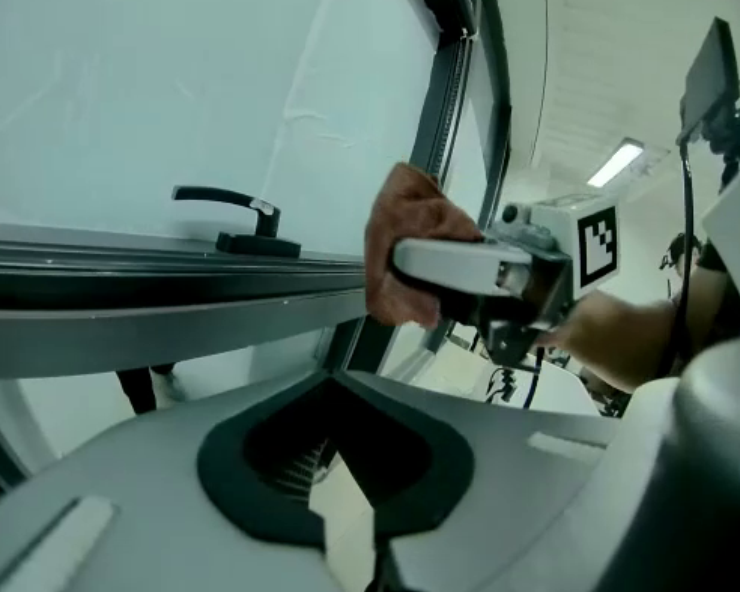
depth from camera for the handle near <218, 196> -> ~17.7 cm.
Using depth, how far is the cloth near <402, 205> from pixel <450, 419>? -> ~14.2 cm.
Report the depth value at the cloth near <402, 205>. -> ~16.4 cm.
